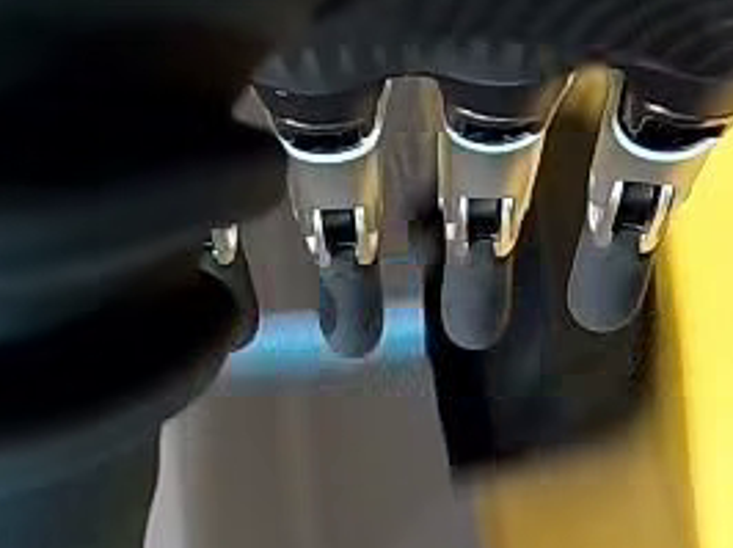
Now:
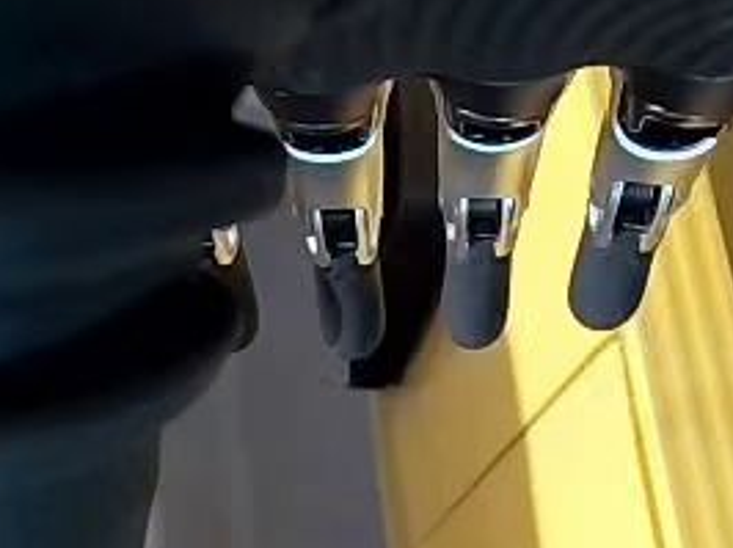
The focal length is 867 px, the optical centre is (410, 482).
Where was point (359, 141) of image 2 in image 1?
on the gripper
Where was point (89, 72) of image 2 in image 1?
on the gripper
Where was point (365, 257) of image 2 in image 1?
on the gripper
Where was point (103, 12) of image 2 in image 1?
on the gripper
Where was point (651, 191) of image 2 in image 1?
on the gripper
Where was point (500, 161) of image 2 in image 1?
on the gripper
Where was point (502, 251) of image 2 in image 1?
on the gripper
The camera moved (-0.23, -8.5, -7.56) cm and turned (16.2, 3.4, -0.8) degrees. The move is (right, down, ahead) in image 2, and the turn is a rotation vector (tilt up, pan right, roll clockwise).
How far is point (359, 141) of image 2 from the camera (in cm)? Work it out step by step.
In image 1: it moves with the camera, so can't triangulate
Depth by eye ~ 13.7 cm
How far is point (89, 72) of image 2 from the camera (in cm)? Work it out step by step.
In image 1: it moves with the camera, so can't triangulate
Depth by eye ~ 5.1 cm
